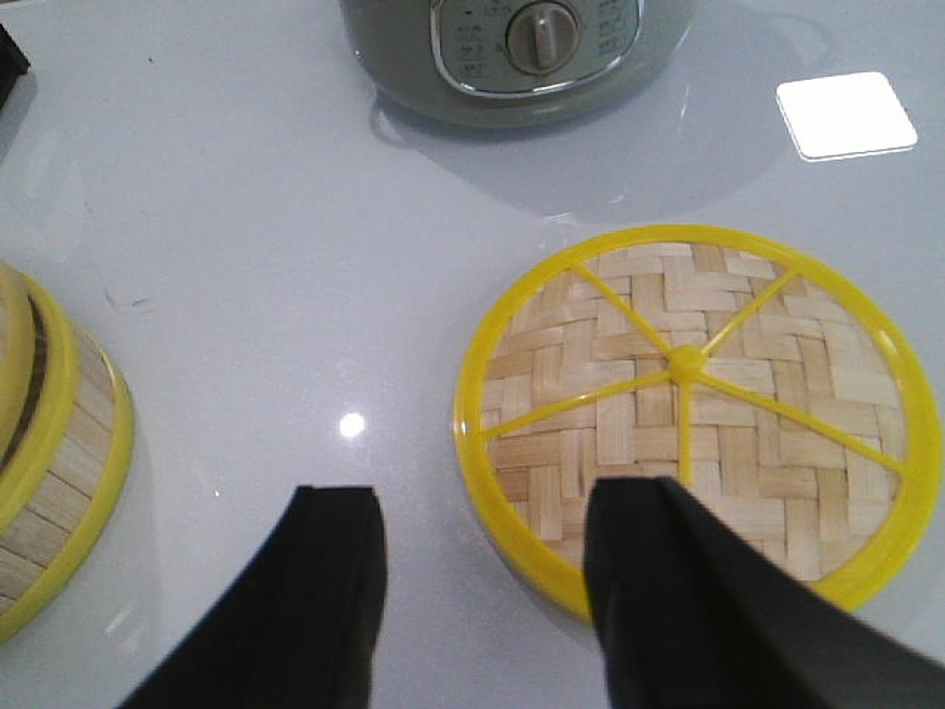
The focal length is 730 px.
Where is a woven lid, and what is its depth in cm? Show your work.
Pixel: (700, 355)
Edges: (455, 426), (933, 410)
Size in pixels = √((933 - 455)² + (426 - 410)²) = 478 px
Real size ≈ 21.5 cm
Distance = focal length · real size / size in pixels = 730 · 21.5 / 478 = 32.8 cm
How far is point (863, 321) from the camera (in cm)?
35.3
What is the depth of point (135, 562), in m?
0.357
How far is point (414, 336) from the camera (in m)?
0.413
